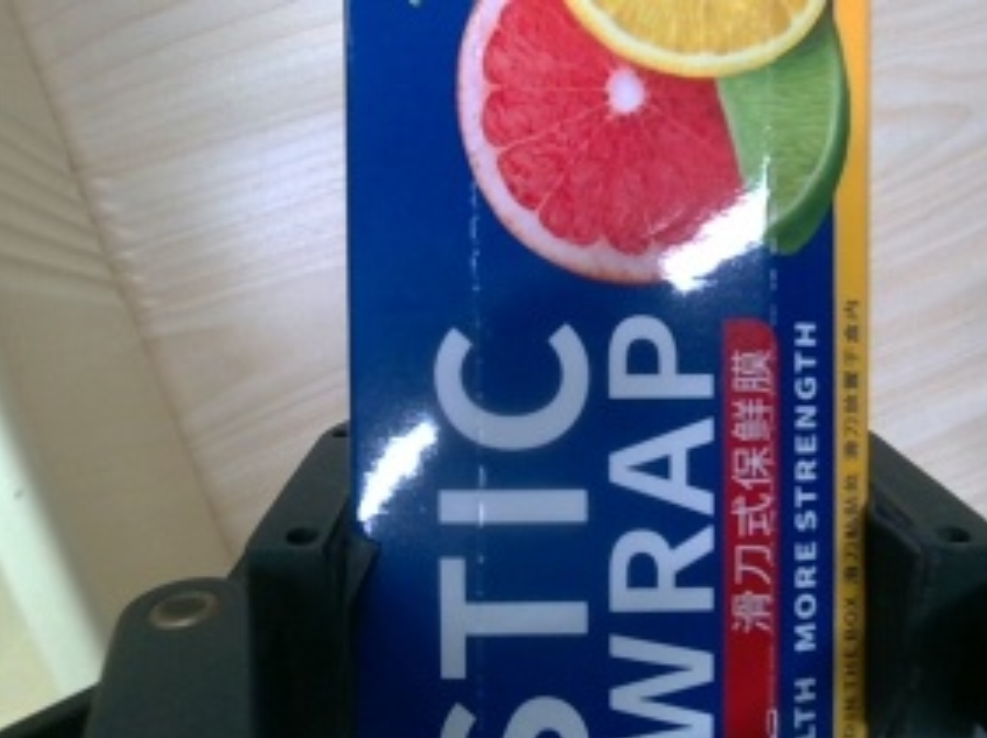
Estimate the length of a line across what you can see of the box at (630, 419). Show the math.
Physical size ≈ 5.4 cm
Opposite edges: (351, 419), (866, 419)
Apparent size = 866 - 351 = 515 px
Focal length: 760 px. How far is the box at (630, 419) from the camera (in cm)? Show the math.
Depth = focal length × physical size / apparent size = 760 × 5.4 / 515 = 8.0 cm
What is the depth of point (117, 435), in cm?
22.0
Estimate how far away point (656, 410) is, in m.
0.08
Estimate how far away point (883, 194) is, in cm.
32.3
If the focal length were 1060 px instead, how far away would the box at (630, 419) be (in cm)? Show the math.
Depth = focal length × physical size / apparent size = 1060 × 5.4 / 515 = 11.1 cm
